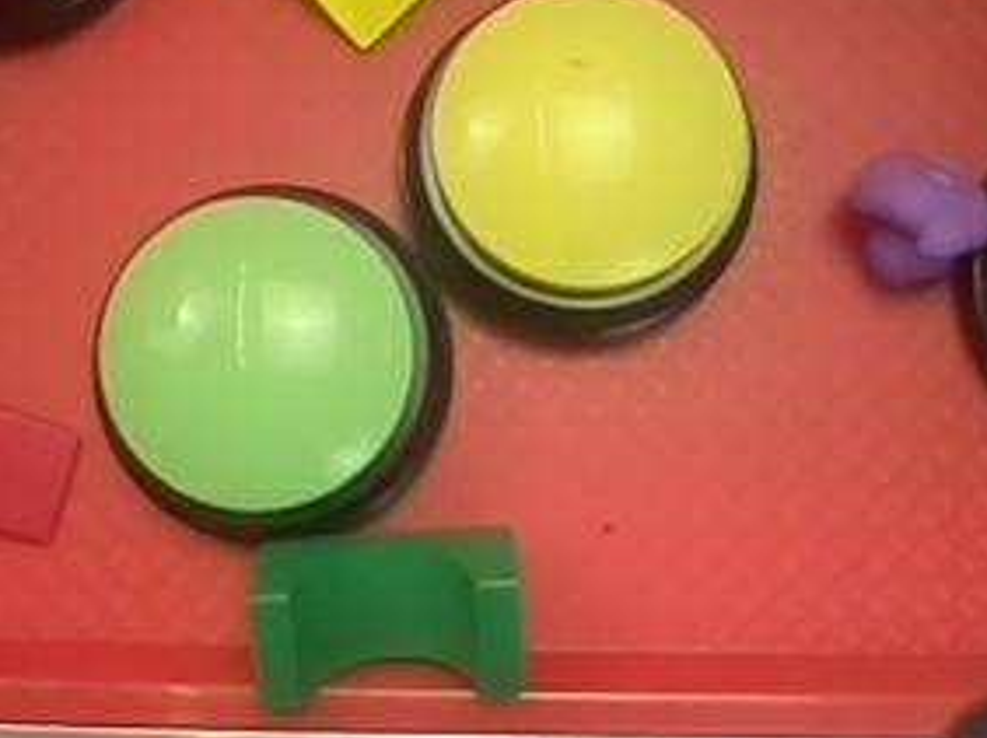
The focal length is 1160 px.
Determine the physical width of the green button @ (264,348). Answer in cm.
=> It measures about 8.0cm.
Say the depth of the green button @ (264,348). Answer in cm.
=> 25.8cm.
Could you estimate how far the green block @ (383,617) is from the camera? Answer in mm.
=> Maybe 273mm.
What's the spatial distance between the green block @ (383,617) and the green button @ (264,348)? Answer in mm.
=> Roughly 69mm.
